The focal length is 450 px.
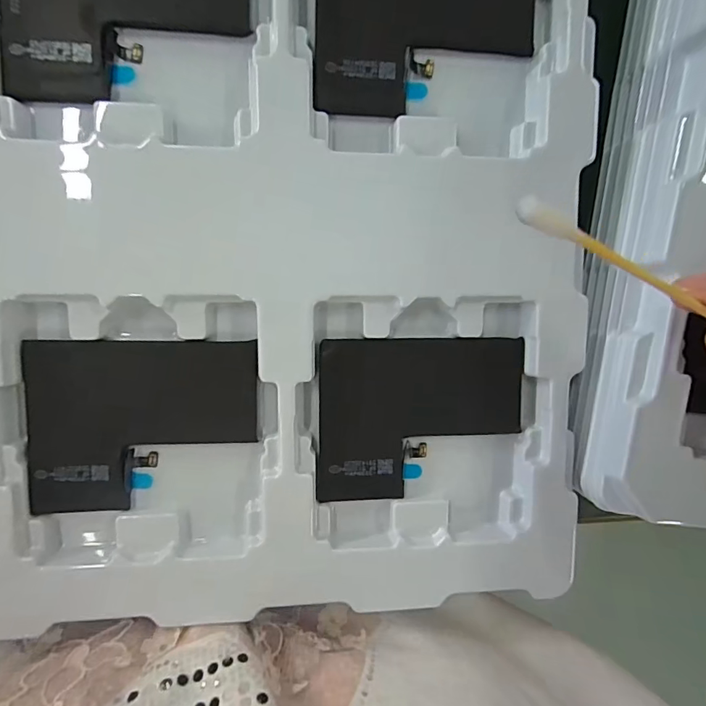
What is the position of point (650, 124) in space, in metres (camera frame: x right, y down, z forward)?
(0.106, -0.081, 0.161)

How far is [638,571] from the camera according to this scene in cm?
50.4

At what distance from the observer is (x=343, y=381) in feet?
0.548

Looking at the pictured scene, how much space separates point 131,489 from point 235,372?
0.056 meters

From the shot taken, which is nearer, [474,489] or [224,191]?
[224,191]

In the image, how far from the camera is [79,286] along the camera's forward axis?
14.8cm

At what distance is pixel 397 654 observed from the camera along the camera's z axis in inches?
6.46

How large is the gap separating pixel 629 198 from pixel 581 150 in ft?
0.089

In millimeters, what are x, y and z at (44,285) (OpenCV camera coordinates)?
(-101, -22, 148)

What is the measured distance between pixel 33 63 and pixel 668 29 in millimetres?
213

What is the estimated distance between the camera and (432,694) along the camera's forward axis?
151mm

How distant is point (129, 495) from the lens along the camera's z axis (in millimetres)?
164

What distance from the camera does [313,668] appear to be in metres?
0.155

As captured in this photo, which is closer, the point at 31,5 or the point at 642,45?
the point at 31,5

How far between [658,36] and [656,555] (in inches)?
20.06

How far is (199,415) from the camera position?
16.6 centimetres

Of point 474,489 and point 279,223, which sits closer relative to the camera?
point 279,223

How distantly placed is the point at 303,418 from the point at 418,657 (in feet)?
0.313

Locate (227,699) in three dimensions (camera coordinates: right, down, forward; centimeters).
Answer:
(-3.8, 10.4, 13.6)

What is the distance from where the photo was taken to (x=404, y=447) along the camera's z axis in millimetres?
172

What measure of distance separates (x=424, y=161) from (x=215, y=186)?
0.071 metres
